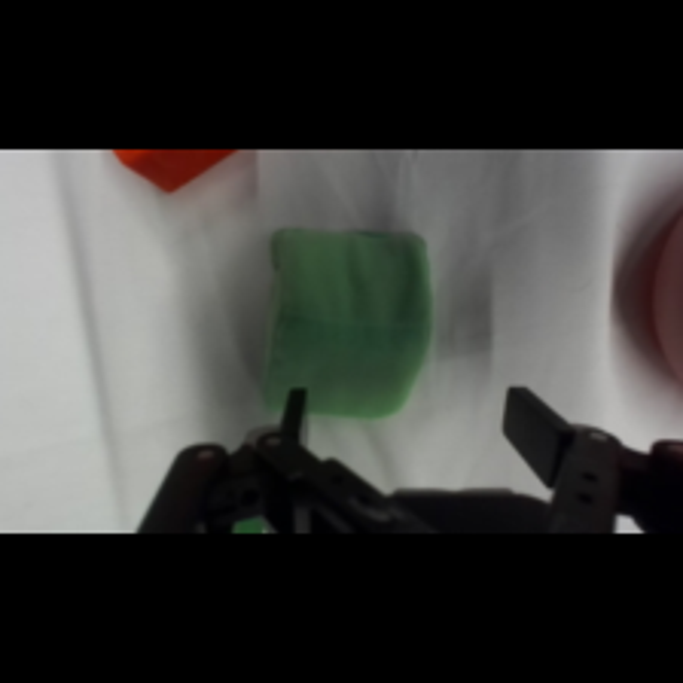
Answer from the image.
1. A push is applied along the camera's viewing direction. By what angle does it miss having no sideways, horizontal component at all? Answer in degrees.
10 degrees.
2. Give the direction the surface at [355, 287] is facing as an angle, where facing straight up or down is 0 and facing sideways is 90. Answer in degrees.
28 degrees.
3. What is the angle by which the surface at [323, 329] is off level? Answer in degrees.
4 degrees.
